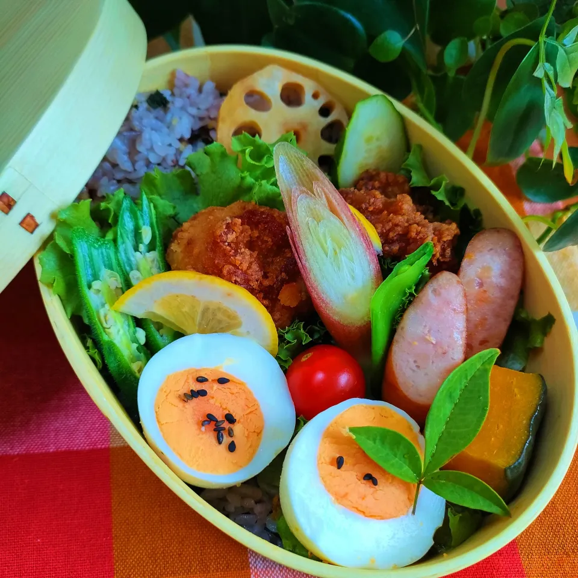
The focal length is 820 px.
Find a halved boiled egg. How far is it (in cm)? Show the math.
Pixel: (355, 492)
Edge pixels: (313, 418), (398, 565)
Size in pixels = √((398 - 313)² + (565 - 418)²) = 170 px
Real size ≈ 4.5 cm
Depth = focal length · real size / size in pixels = 820 · 4.5 / 170 = 21.7 cm
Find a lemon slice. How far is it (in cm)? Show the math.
Pixel: (200, 307)
Edge pixels: (128, 290), (274, 324)
Size in pixels = √((274 - 128)² + (324 - 290)²) = 150 px
Real size ≈ 4.4 cm
Depth = focal length · real size / size in pixels = 820 · 4.4 / 150 = 24.1 cm
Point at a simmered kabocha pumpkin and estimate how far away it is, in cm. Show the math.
Pixel: (505, 431)
Edge pixels: (487, 483), (525, 374)
Size in pixels = √((525 - 487)² + (483 - 374)²) = 115 px
Real size ≈ 3.2 cm
Depth = focal length · real size / size in pixels = 820 · 3.2 / 115 = 22.8 cm
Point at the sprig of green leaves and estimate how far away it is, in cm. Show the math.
Pixel: (442, 439)
Edge pixels: (413, 512), (489, 350)
Size in pixels = √((489 - 413)² + (512 - 350)²) = 179 px
Real size ≈ 4.6 cm
Depth = focal length · real size / size in pixels = 820 · 4.6 / 179 = 21.1 cm
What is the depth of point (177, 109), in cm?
28.8
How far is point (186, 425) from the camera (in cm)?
23.2
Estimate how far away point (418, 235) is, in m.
0.25
